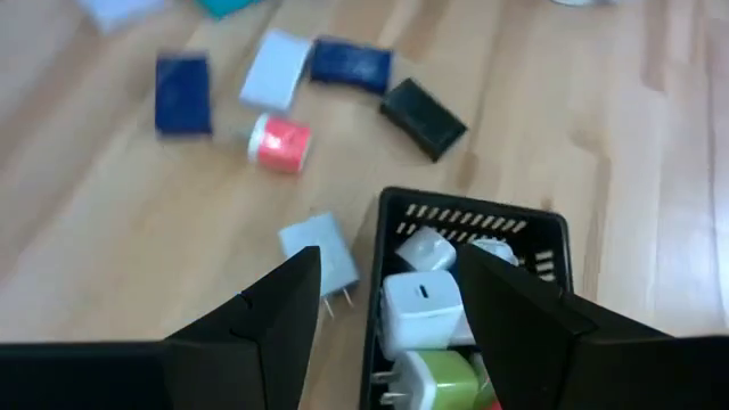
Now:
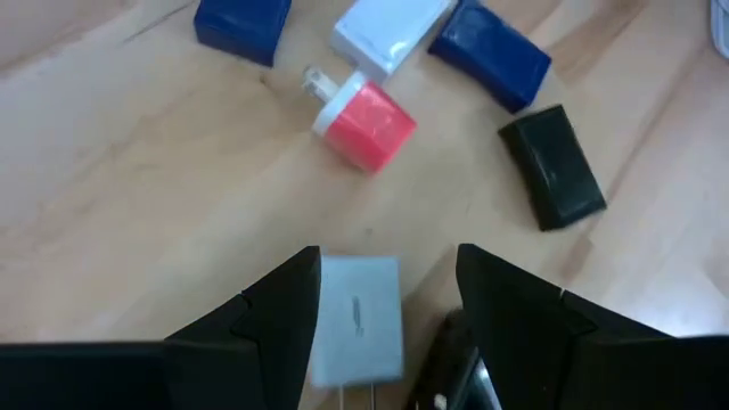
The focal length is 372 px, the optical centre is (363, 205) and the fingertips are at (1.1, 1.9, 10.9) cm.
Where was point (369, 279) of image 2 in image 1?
[317, 230]
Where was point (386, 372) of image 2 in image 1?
[350, 279]
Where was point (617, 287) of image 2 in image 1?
[507, 177]
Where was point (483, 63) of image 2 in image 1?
[346, 75]
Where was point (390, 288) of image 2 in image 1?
[332, 230]
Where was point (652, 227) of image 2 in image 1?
[517, 127]
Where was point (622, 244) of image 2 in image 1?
[499, 147]
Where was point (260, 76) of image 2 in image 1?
[207, 145]
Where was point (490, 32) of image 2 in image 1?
[343, 54]
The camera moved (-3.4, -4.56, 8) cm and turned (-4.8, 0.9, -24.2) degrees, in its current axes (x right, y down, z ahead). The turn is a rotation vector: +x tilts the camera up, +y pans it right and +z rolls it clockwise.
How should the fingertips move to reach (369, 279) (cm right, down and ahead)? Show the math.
Same point in image 1: (317, 230)
Lens distortion: small
Corrected for the turn = (317, 230) rotated by (4.8, -0.9, 24.2) degrees = (311, 177)
Disparity in y = 177 − 279 = -102 px
Pixels from centre = 177 − 205 = -28 px
Depth = (focal length × move down − pixels from centre × move ahead) / disparity = (372 × (-4.56) − (-28) × 8) / (-102) = (-1696.32 − (-224)) / (-102) = -1472.32 / (-102) = 14.4 cm
Right of the camera = (x − centre x) × depth / focal length = (369 − 363) × 14.4 / 372 = 0.2 cm
Down from the camera = (y − centre y) × depth / focal length = (279 − 205) × 14.4 / 372 = 2.9 cm
Offset = (right, down, depth) − fingertips = (0.2, 2.9, 14.4) − (1.1, 1.9, 10.9) = (-0.9, 1.0, 3.5) cm
Is that point where the fingertips would close? no
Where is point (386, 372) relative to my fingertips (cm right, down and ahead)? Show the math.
Same point in image 1: (350, 279)
Lens distortion: small
Corrected for the turn = (350, 279) rotated by (4.8, -0.9, 24.2) degrees = (322, 235)
Disparity in y = 235 − 372 = -137 px
Pixels from centre = 235 − 205 = 30 px
Depth = (focal length × move down − pixels from centre × move ahead) / disparity = (372 × (-4.56) − 30 × 8) / (-137) = (-1696.32 − 240) / (-137) = -1936.32 / (-137) = 14.1 cm
Right of the camera = (x − centre x) × depth / focal length = (386 − 363) × 14.1 / 372 = 0.9 cm
Down from the camera = (y − centre y) × depth / focal length = (372 − 205) × 14.1 / 372 = 6.3 cm
Offset = (right, down, depth) − fingertips = (0.9, 6.3, 14.1) − (1.1, 1.9, 10.9) = (-0.2, 4.4, 3.2) cm
Is that point where the fingertips would close? no
